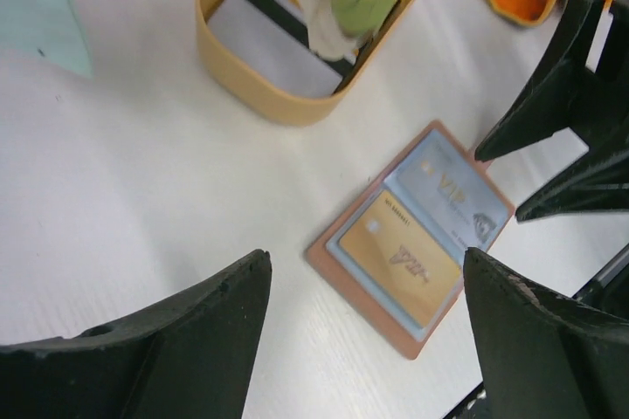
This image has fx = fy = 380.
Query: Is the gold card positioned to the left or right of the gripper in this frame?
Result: right
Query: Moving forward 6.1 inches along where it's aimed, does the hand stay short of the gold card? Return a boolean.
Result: false
